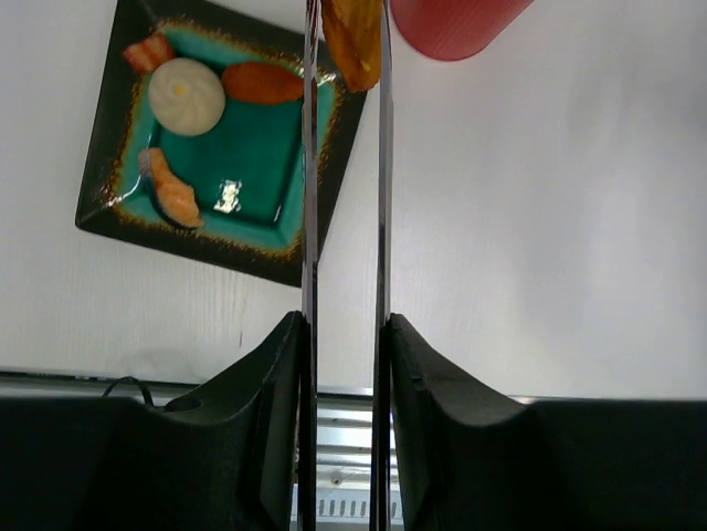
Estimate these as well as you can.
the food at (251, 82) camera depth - 35.1 cm.
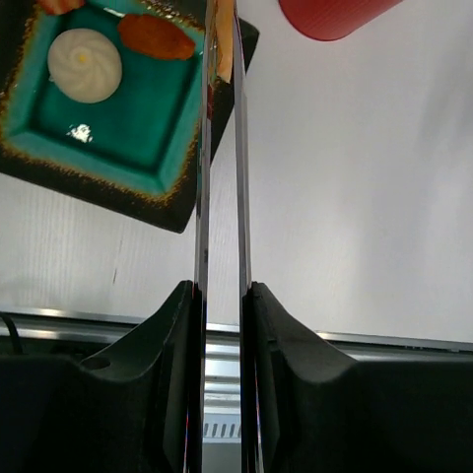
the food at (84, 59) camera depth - 30.8 cm.
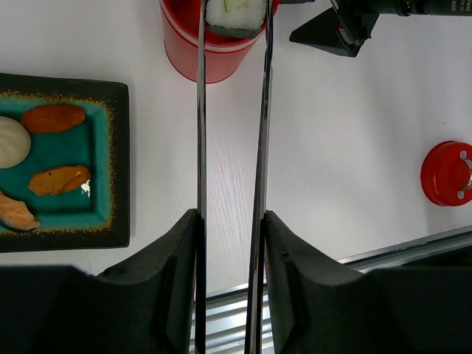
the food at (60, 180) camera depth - 33.9 cm.
